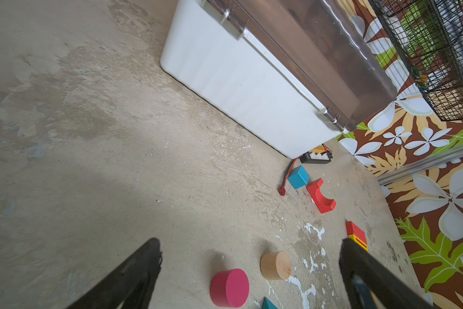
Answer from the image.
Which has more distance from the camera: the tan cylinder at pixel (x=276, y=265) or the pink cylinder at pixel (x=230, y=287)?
The tan cylinder.
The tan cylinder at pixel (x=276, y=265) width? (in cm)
4.2 centimetres.
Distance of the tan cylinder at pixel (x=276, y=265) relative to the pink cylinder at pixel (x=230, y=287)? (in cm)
7.1 centimetres.
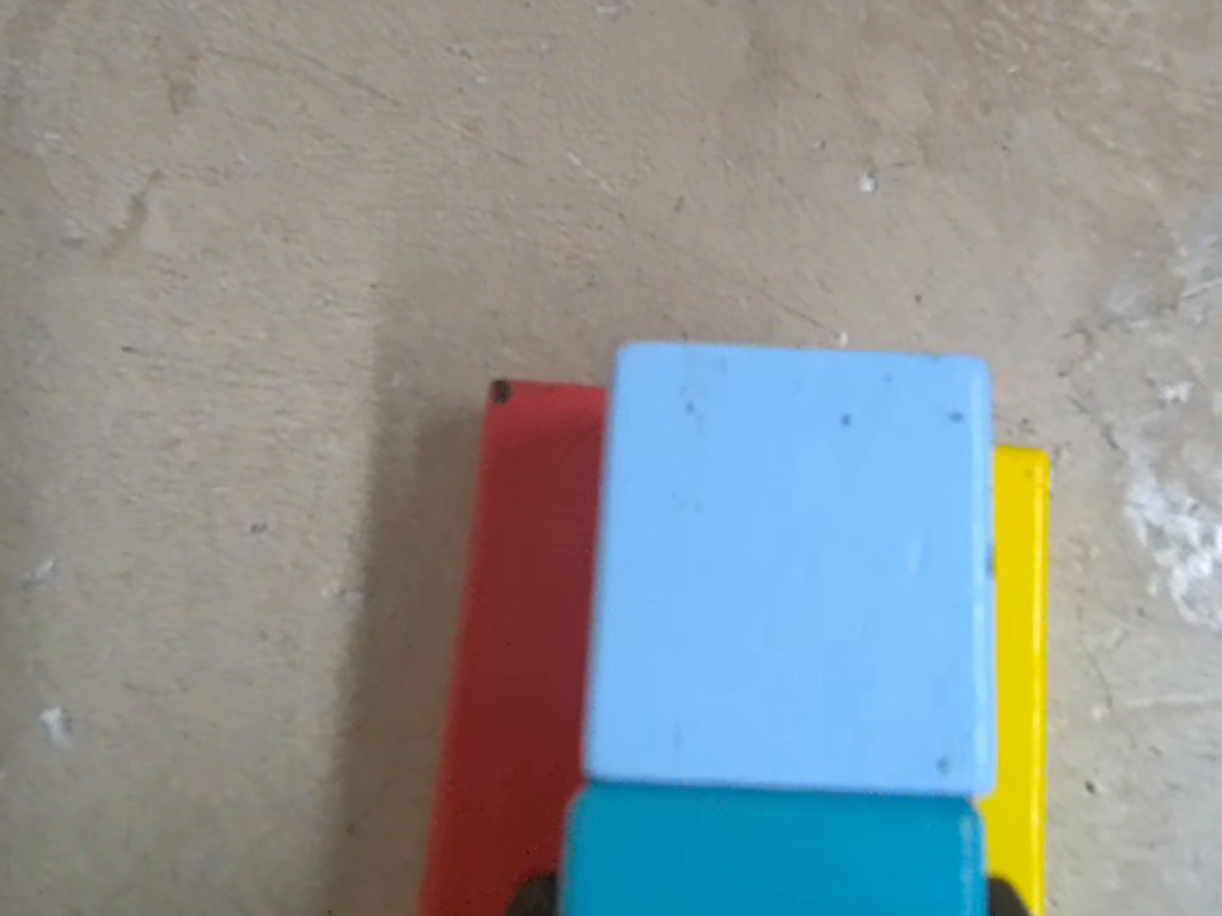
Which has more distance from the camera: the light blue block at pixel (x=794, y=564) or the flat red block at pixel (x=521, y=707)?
The flat red block.
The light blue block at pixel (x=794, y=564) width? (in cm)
2.9 centimetres.
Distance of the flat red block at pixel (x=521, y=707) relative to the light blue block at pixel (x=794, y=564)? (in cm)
4.1 centimetres.
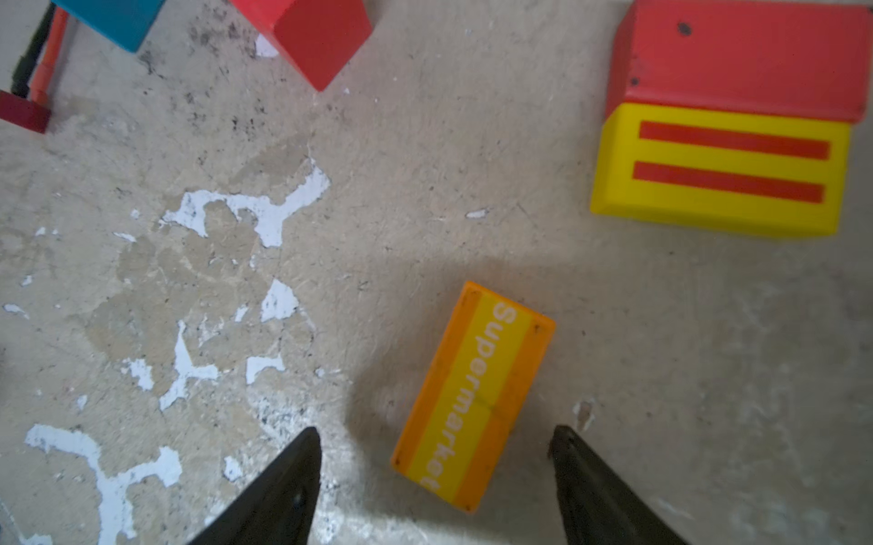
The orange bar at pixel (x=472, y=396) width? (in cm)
2.9 centimetres.
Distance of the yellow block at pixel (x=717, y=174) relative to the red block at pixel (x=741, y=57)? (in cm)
3.0 centimetres.
